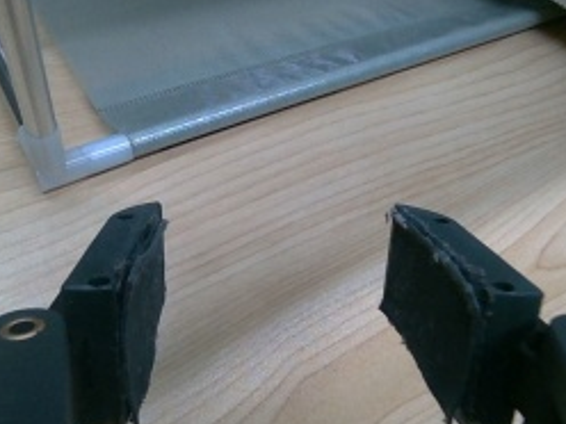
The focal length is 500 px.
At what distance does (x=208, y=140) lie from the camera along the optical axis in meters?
0.202

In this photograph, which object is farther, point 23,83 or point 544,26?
point 544,26

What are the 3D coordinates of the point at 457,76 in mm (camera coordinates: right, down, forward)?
(89, -70, 268)

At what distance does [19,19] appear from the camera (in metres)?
0.125

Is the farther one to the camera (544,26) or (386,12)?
(544,26)

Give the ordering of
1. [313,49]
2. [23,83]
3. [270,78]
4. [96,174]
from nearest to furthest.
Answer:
[23,83] → [96,174] → [270,78] → [313,49]

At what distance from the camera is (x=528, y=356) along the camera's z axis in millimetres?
74

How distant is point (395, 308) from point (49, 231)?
0.392ft

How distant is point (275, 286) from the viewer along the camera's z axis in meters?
0.169

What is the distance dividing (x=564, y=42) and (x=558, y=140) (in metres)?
0.097

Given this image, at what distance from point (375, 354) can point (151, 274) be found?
0.099 metres

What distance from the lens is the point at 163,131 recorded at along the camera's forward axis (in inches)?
7.44

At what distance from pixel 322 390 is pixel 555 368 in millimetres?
94

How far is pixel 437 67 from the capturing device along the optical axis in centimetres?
26.9

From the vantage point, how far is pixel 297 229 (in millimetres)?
186

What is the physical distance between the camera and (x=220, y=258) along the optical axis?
0.171 metres

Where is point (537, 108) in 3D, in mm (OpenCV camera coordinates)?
(128, -53, 266)

